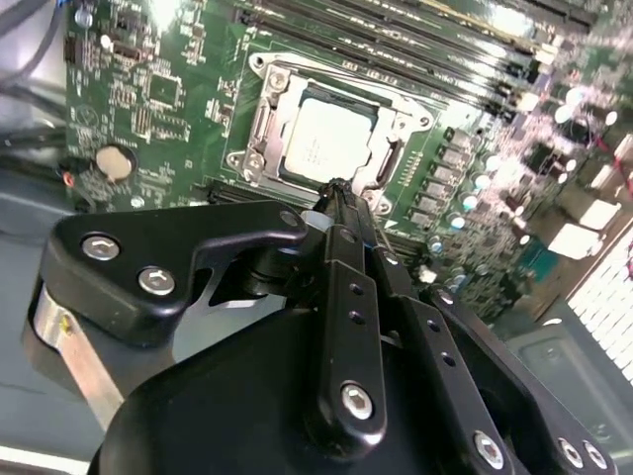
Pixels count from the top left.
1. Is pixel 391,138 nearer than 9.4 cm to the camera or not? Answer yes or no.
No.
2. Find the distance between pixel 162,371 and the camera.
Around 6.4 cm.
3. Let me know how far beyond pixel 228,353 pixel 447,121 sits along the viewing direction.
Around 14.6 cm.
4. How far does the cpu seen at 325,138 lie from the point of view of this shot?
Around 21.5 cm.
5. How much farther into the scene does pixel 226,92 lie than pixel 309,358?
Around 13.4 cm.
